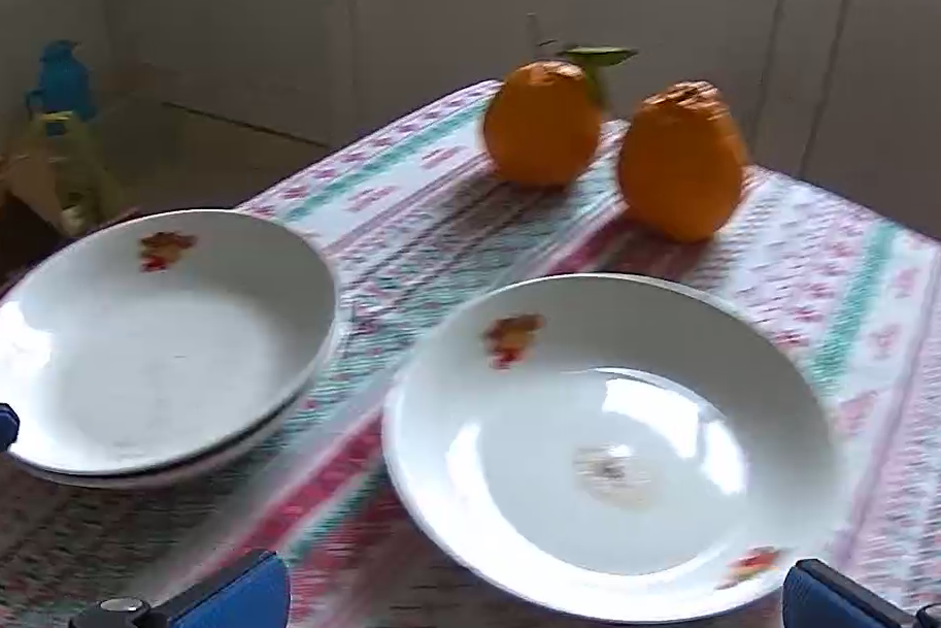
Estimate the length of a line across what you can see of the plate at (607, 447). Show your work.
True span: about 17.9 cm
Opposite edges: (384, 448), (835, 448)
Span in pixels = 835 - 384 = 451 px
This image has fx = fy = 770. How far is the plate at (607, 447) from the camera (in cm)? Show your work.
Depth = focal length * true span / span in pixels = 770 * 17.9 / 451 = 30.6 cm
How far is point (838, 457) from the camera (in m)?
0.291
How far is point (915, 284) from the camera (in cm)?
45.0
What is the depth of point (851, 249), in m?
0.473
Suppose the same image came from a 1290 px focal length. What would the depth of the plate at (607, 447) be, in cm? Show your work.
Depth = focal length * true span / span in pixels = 1290 * 17.9 / 451 = 51.2 cm
